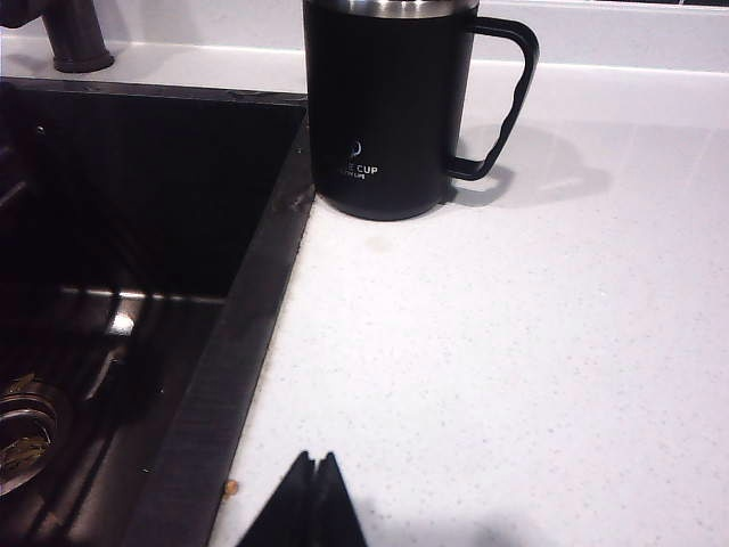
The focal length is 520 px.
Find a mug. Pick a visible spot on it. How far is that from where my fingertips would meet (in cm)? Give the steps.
Where the fingertips would meet: pixel (322, 473), depth ≈ 9.6 cm
Mug: pixel (388, 62), depth ≈ 23.1 cm
Ahead = object depth - fingertip depth = 23.1 - 9.6 = 13.5 cm
Right of the fingertips ≈ 1.7 cm
Down from the fingertips ≈ -13.0 cm
Distance = √(ahead² + right² + down²) = √(13.5² + 1.7² + (-13.0)²) = 18.8 cm
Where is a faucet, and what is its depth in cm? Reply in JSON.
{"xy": [70, 19], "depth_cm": 42.2}
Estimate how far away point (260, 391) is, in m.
0.196
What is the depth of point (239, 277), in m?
0.241
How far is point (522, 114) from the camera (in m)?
0.403
